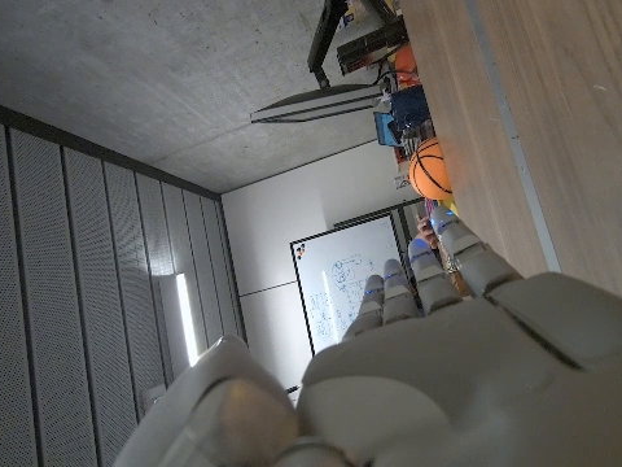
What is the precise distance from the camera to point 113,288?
5.128 ft

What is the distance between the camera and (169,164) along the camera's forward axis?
6.690 ft

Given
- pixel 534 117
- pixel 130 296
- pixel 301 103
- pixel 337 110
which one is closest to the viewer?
pixel 534 117

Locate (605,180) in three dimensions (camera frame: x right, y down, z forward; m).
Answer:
(0.168, -0.027, 0.150)

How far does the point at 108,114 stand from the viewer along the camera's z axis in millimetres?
1507

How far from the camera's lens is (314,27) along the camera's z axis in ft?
4.157

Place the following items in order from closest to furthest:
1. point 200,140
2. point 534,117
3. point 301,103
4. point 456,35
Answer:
point 534,117
point 456,35
point 301,103
point 200,140

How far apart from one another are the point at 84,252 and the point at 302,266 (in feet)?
4.046

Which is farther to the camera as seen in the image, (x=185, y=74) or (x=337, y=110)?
(x=185, y=74)

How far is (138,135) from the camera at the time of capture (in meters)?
1.698

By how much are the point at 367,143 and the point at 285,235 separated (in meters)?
0.960

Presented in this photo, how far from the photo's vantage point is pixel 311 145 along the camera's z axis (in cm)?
220.1

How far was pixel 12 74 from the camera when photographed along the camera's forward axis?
1.222 meters

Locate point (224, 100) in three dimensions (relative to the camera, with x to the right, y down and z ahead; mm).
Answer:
(-441, -634, 1578)

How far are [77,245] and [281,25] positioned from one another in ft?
4.320

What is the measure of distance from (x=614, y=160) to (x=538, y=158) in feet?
0.245

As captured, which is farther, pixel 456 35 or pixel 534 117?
pixel 456 35

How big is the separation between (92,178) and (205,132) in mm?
615

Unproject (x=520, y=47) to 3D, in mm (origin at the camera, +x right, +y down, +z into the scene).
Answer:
(155, -126, 206)

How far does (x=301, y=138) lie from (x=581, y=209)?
1.994m

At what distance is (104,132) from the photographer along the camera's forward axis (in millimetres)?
1625

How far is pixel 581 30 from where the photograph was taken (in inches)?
5.79
